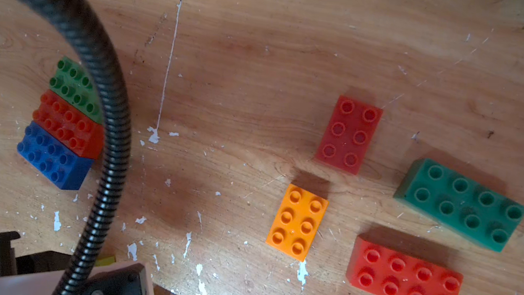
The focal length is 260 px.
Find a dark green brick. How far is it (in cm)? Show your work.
Pixel: (461, 203)
Edges: (448, 226), (472, 179)
Size in the image = sqrt((472 - 448)^2 + (226 - 179)^2) = 53 px
True size: about 3.3 cm
Depth = focal length * true size / size in the image = 260 * 3.3 / 53 = 16.2 cm
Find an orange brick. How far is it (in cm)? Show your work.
Pixel: (297, 221)
Edges: (276, 214), (316, 231)
Size in the image = sqrt((316 - 276)^2 + (231 - 214)^2) = 43 px
True size: about 3.2 cm
Depth = focal length * true size / size in the image = 260 * 3.2 / 43 = 19.3 cm
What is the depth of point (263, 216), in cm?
22.2
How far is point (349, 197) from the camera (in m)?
0.206
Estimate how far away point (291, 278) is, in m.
0.214
